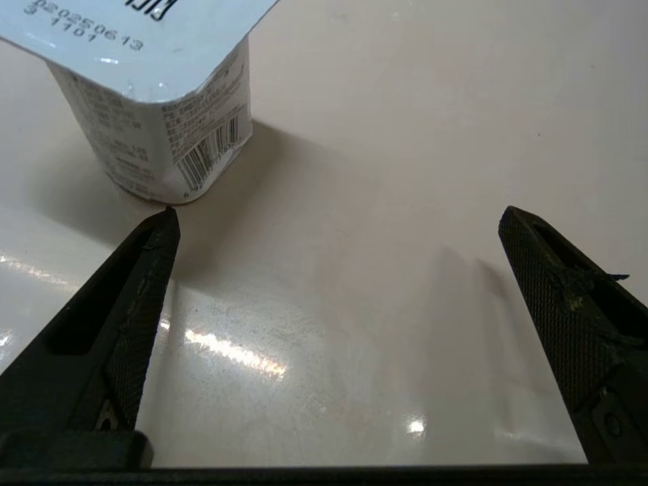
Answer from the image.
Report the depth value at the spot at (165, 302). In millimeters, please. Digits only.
127
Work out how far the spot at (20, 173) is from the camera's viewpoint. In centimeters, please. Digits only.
14.0
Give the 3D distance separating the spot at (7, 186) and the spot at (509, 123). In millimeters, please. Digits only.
185
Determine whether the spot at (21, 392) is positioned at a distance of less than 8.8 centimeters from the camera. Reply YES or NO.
YES.
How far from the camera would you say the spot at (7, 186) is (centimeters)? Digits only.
13.8
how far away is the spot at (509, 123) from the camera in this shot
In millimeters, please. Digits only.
179
